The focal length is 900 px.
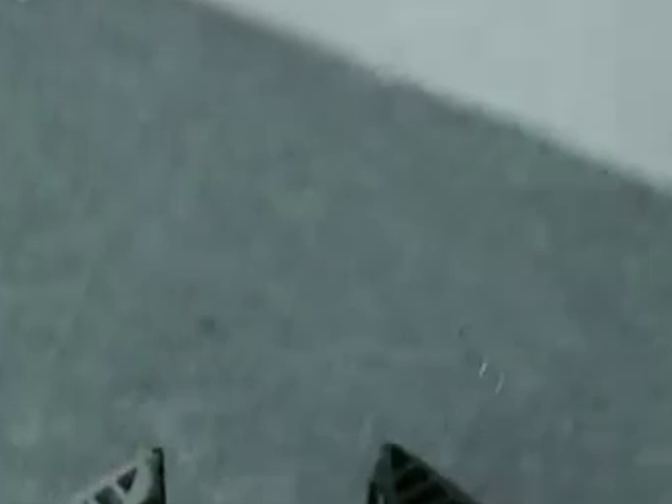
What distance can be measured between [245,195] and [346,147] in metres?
0.057

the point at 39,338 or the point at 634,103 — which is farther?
the point at 634,103

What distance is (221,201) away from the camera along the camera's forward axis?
1.260 feet

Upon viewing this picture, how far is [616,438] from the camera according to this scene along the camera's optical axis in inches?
13.75

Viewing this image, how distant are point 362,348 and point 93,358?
0.336ft

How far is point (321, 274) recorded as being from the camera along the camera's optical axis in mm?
370

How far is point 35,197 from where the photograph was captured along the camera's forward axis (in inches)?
14.38

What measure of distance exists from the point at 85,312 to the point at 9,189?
7.0cm

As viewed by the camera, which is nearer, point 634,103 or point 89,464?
point 89,464

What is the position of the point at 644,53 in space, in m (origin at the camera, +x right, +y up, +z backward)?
(0.134, 0.086, -0.416)

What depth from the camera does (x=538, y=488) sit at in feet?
1.078

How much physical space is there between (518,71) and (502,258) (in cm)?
10.0

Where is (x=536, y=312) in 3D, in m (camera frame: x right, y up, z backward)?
(0.082, -0.025, -0.380)

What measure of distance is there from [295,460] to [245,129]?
16.4 centimetres

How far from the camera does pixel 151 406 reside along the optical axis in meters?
0.317

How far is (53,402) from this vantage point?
1.015ft

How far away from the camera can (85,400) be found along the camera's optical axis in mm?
313

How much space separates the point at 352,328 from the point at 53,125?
0.526 feet

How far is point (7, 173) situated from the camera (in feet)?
1.218

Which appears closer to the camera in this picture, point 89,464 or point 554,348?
point 89,464

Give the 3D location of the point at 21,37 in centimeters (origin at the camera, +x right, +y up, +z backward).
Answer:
(-14.8, 10.1, -42.6)
